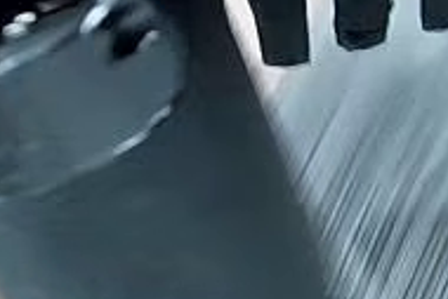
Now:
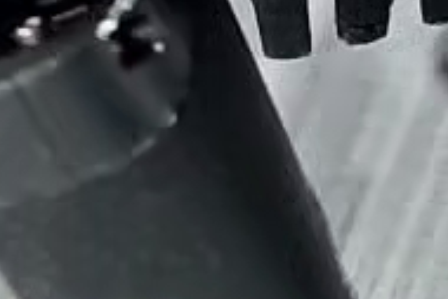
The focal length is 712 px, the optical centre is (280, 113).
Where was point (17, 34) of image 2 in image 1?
on the gripper
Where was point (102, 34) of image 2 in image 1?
moved
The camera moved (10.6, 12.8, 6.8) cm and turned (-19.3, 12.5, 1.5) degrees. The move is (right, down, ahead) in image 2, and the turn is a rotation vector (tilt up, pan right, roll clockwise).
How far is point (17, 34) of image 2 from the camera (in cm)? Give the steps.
Match in image 1: it moves with the camera, so can't triangulate
Estimated depth ~ 6.6 cm
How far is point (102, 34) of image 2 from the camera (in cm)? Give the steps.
Match in image 1: it moved, so can't triangulate
Estimated depth ~ 6.3 cm
